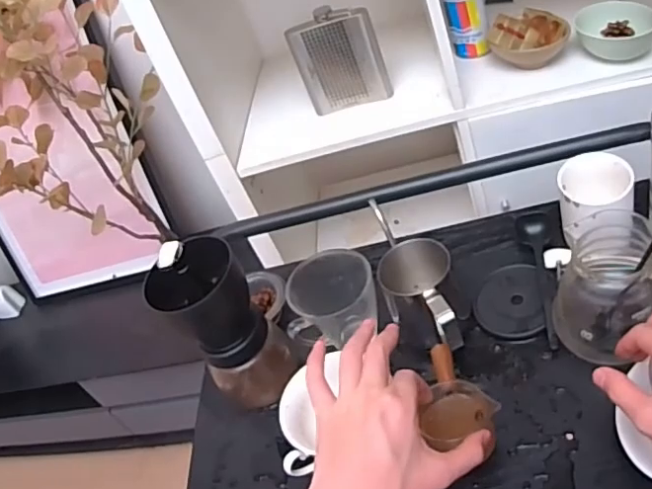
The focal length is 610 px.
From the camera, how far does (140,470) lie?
1.51 m

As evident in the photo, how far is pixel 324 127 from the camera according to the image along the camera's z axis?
926 millimetres

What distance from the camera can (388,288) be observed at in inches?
22.99

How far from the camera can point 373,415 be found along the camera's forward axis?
413mm

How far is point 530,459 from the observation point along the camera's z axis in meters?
0.48

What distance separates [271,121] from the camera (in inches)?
39.35

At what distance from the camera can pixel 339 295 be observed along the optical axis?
60.9 centimetres

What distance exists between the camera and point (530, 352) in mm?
554

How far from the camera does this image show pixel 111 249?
6.233 ft
